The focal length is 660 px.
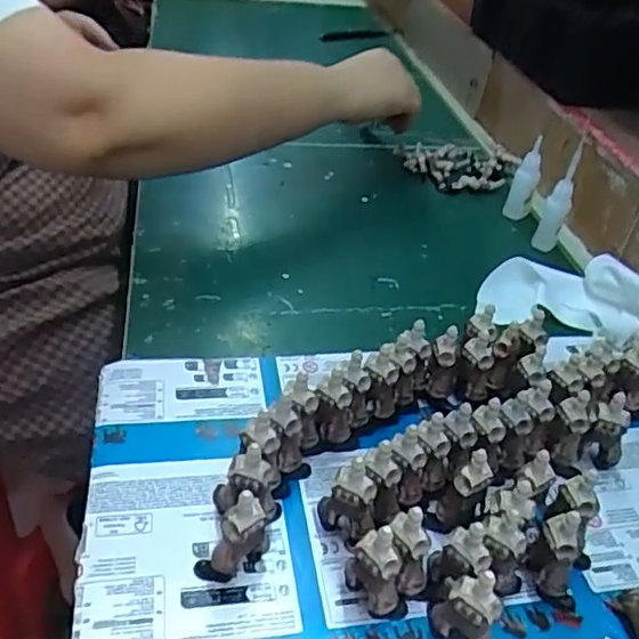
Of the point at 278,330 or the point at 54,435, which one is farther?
the point at 54,435

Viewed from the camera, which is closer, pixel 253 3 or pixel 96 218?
pixel 96 218

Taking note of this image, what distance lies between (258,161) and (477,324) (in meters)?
0.33

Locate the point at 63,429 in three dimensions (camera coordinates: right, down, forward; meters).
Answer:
(-0.270, 0.116, 0.691)

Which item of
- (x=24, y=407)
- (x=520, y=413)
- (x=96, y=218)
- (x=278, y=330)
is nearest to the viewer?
(x=520, y=413)

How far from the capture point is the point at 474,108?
0.82m

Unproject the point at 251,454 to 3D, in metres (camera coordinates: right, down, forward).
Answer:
(-0.034, 0.068, 0.331)

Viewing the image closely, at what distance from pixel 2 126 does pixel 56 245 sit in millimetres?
233

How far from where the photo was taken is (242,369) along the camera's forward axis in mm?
453

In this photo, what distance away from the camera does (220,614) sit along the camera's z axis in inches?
12.70

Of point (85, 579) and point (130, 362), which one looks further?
point (130, 362)

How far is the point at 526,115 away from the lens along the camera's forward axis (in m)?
0.71

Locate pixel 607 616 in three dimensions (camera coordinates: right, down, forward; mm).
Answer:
(151, 156, 344)

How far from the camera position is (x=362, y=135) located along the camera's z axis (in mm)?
762

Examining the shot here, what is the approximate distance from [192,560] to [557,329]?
33.0cm

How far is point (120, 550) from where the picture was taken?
13.45 inches

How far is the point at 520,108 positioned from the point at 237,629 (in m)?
0.62

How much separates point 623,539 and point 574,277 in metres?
0.25

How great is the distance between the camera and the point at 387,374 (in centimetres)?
40.5

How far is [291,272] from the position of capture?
1.853ft

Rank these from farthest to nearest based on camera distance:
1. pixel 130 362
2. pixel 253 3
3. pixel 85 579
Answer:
1. pixel 253 3
2. pixel 130 362
3. pixel 85 579

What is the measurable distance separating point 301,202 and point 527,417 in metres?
0.37

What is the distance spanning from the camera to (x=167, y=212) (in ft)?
1.93
